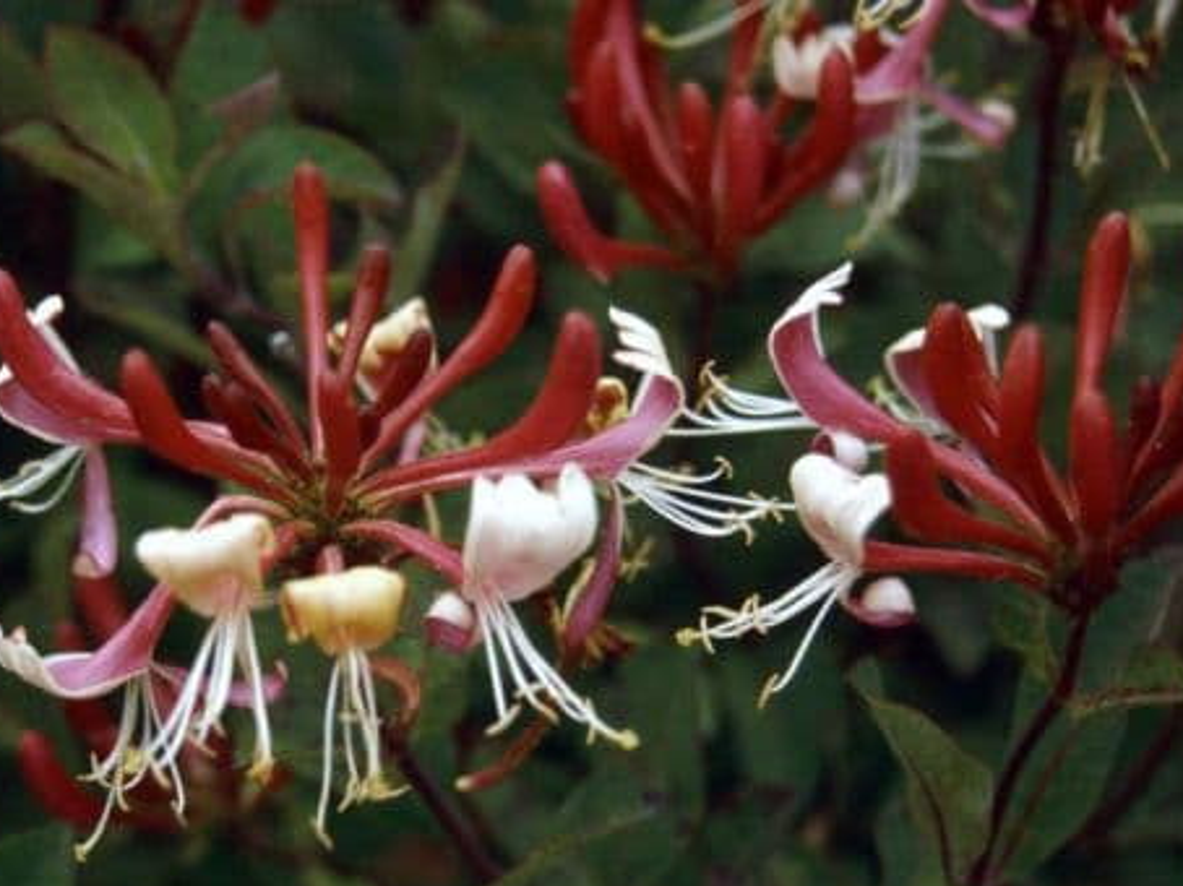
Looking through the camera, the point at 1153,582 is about 38.7cm away.
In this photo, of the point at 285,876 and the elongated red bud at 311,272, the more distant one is the point at 285,876.
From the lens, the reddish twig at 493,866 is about 43.1cm away.
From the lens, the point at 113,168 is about 44.0cm away.
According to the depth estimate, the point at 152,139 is 44.5cm from the camera.
